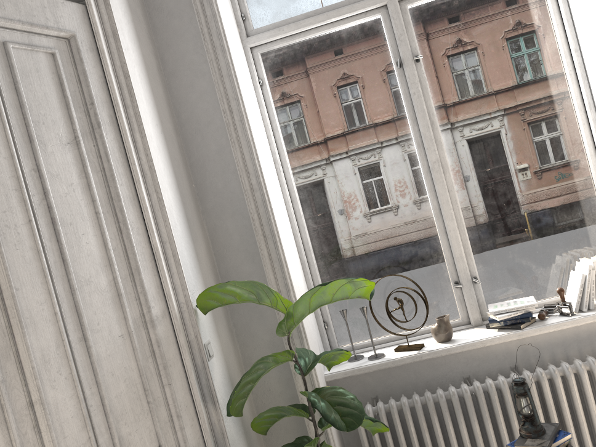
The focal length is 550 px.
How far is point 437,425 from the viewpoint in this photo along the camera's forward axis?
2790 mm

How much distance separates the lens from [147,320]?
6.60ft

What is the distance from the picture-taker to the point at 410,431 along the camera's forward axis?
2809mm

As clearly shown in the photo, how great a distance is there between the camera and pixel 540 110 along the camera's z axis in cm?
306

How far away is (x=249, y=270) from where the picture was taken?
2781mm

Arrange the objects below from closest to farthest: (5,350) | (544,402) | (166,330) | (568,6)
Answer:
1. (5,350)
2. (166,330)
3. (544,402)
4. (568,6)

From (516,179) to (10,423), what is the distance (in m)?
2.70

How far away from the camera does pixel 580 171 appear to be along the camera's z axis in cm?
305

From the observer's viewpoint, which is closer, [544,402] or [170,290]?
[170,290]

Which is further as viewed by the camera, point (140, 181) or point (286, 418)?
point (286, 418)

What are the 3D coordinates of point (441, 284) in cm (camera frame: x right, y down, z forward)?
(83, 35, 317)

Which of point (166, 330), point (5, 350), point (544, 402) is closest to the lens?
point (5, 350)

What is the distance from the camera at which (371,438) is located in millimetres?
3019

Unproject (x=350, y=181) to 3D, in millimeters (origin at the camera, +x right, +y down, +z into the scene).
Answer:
(308, -247, 3206)

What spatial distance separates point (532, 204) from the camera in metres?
3.09

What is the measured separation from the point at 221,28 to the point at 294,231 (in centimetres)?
119

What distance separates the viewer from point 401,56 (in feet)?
10.2

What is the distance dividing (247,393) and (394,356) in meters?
1.06

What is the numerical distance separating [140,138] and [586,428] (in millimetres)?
2514

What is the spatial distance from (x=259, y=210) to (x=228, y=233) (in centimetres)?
20

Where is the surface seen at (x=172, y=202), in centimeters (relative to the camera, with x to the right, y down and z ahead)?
(-56, -9, 241)

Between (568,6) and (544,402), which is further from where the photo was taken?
(568,6)

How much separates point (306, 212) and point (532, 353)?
4.76 feet
